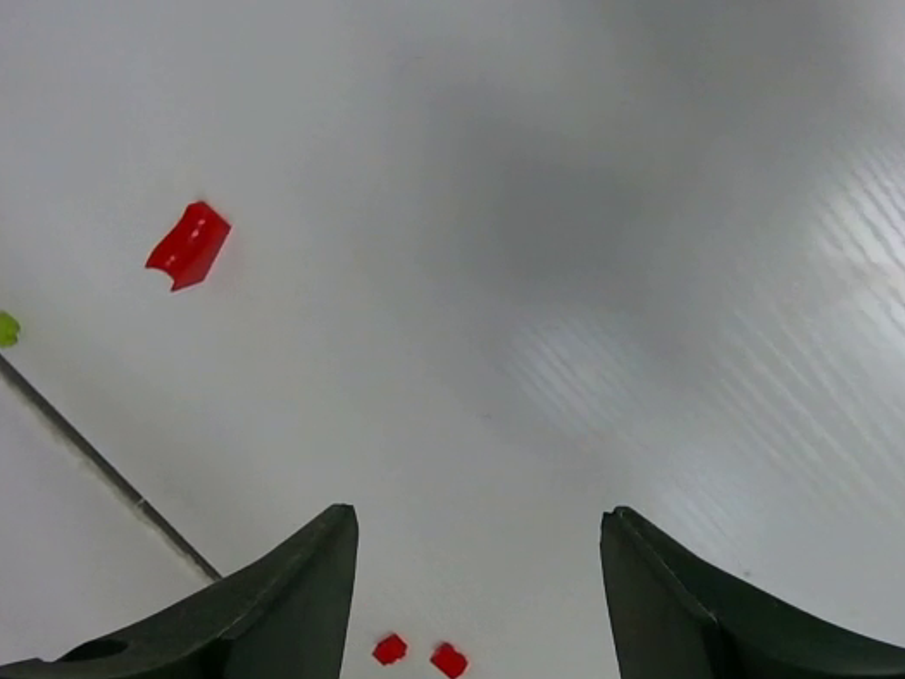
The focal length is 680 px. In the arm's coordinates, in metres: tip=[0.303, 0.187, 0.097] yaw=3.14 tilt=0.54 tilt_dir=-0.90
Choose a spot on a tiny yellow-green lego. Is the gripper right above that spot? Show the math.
Tiny yellow-green lego: at (4, 328)
Going straight down, the gripper lands at: (590, 352)
Gap right in the picture ≈ -0.300 m
Gap up in the picture ≈ -0.020 m, ignoring height (the point only appears above the landing spot because of the viewpoint)
Picture right, in the arm's axes = (cos(yaw), sin(yaw)) = (cos(3.14), sin(3.14)) = (-1.000, 0.002)
Picture up, in the arm's axes = (-sin(yaw), cos(yaw)) = (-0.002, -1.000)
Move = gap right * picture right + gap up * picture up = -0.300 * (-1.000, 0.002) + (-0.020) * (-0.002, -1.000) = (0.300, 0.019) m
New position = tip + move = (0.303, 0.187) + (0.300, 0.019) = (0.603, 0.206) m
Length of the move = sqrt(0.300^2 + 0.019^2) = 0.301 m
Lined up (within 0.02 m)? 0.301 >= 0.02, so no
